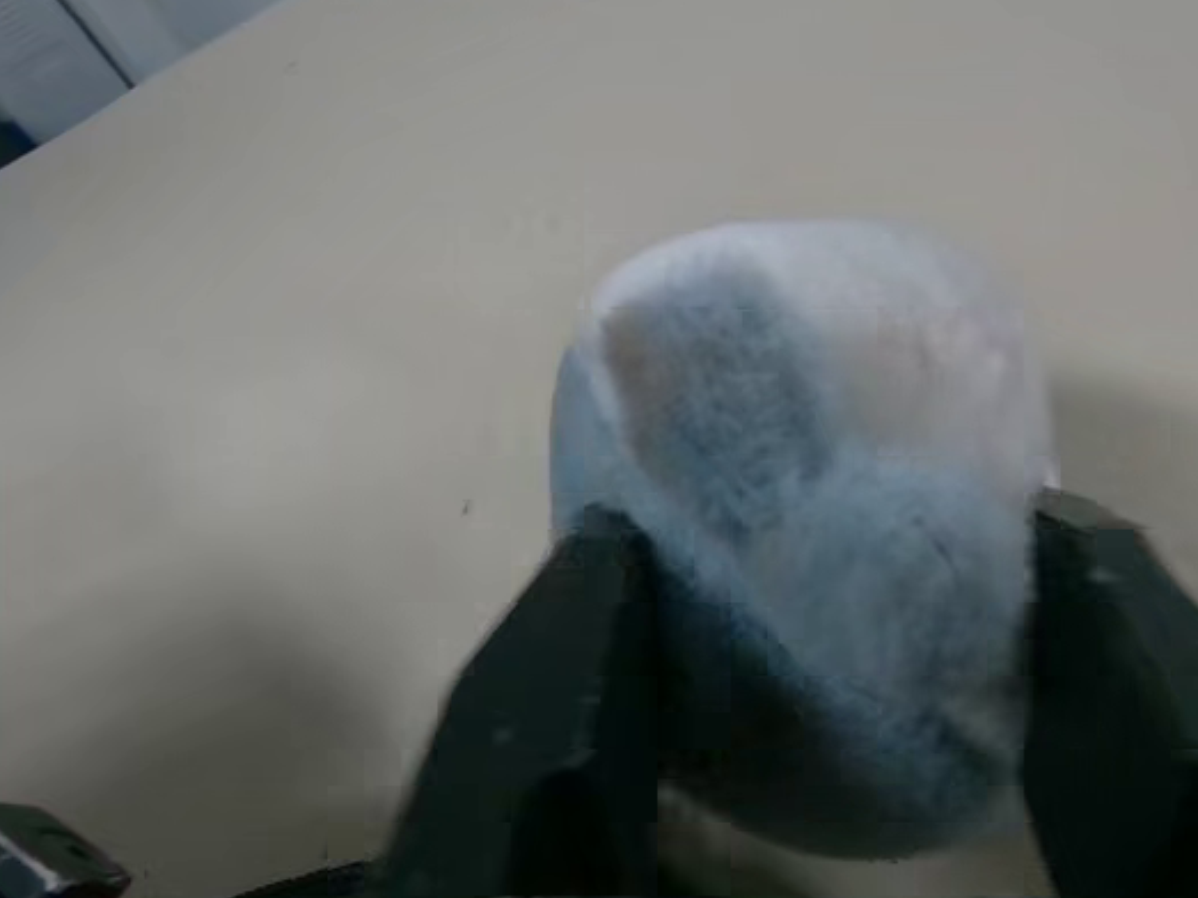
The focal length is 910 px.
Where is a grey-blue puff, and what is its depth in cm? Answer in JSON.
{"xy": [800, 491], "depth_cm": 7.2}
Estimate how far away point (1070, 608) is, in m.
0.07
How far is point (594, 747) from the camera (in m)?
0.06
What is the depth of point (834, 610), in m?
0.07
